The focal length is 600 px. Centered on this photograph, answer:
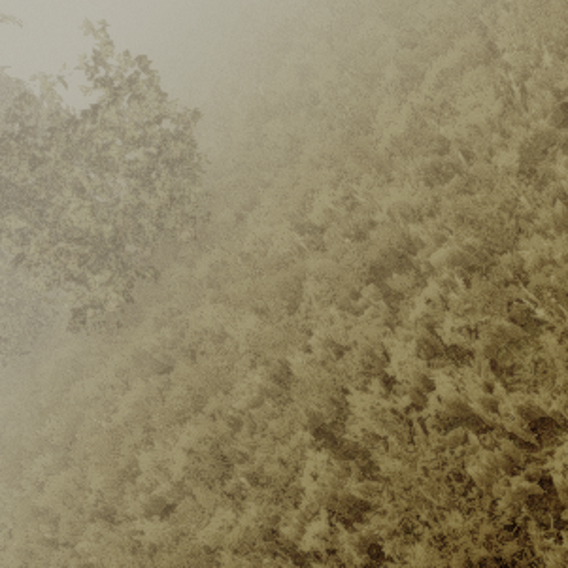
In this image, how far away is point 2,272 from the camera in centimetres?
1428

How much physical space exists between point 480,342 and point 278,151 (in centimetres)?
627

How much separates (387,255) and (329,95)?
187 inches

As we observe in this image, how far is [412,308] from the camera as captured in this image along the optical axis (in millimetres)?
5738

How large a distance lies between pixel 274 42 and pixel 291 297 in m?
9.47

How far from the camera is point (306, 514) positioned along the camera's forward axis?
496 centimetres

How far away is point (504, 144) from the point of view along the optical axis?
6.44 meters

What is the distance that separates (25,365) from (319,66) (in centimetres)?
917

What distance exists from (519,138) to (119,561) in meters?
5.82

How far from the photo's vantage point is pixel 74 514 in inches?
319

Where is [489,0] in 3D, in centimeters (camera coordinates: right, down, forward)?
(283, -378, 898)

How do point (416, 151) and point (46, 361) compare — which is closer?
point (416, 151)

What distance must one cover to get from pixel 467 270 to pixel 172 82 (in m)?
19.3

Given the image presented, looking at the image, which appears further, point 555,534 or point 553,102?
point 553,102

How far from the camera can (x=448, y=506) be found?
163 inches

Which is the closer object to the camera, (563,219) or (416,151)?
(563,219)

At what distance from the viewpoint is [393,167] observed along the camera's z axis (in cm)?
780

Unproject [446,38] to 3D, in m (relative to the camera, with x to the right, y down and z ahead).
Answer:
(2.08, -3.04, 8.31)

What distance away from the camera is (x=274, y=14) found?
1615cm

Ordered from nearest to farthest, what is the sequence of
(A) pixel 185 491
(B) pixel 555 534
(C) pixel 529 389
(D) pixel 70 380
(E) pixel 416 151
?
(B) pixel 555 534 < (C) pixel 529 389 < (A) pixel 185 491 < (E) pixel 416 151 < (D) pixel 70 380

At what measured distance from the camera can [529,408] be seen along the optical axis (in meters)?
4.24

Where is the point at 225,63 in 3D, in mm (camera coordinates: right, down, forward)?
(-1593, -5851, 17815)

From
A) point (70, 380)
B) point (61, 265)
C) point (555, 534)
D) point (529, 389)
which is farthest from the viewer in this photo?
point (70, 380)
